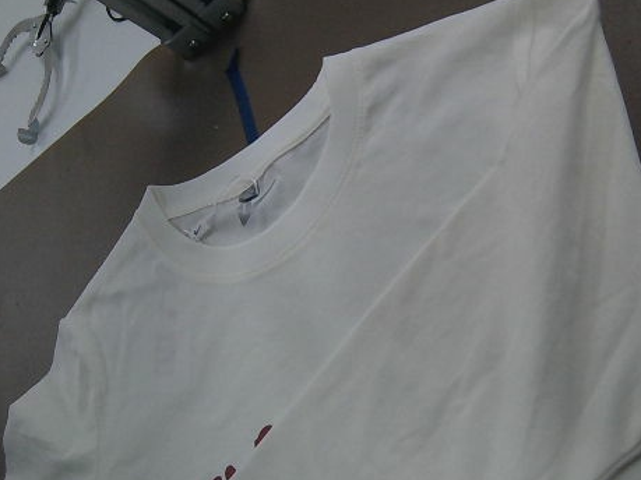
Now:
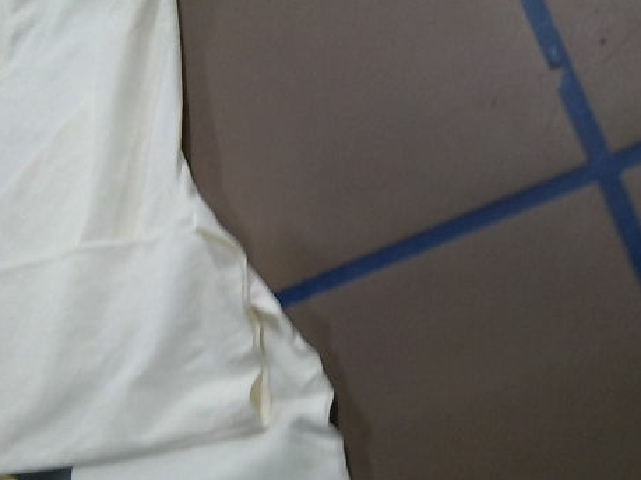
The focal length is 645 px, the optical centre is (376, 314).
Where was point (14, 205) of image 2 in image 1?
[404, 305]
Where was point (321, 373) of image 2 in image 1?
out of view
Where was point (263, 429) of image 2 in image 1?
out of view
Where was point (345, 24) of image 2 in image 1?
out of view
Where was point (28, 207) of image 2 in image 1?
[424, 307]
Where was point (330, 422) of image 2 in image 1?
out of view
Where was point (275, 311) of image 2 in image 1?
out of view
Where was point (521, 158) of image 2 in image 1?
out of view
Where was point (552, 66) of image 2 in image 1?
out of view
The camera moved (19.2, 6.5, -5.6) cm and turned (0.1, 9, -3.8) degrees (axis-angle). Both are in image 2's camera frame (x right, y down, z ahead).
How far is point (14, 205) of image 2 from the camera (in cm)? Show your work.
Same point in image 1: (404, 305)
Lens distortion: small
Without the rotation = (404, 305) rotated by (-0.1, -9, 3.8) degrees = (303, 305)
Shift in x = 303 - 14 = 289 px
Pixels from centre = 303 - 376 = -73 px
Depth = (focal length * move right - pixels from centre * move ahead) / shift = (645 * 19.2 - (-73) * (-5.6)) / 289 = (12384 - 408.8) / 289 = 11975.2 / 289 = 41.4 cm
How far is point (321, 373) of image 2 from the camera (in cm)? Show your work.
Same point in image 1: out of view, so can't triangulate
Depth ~ 31.7 cm
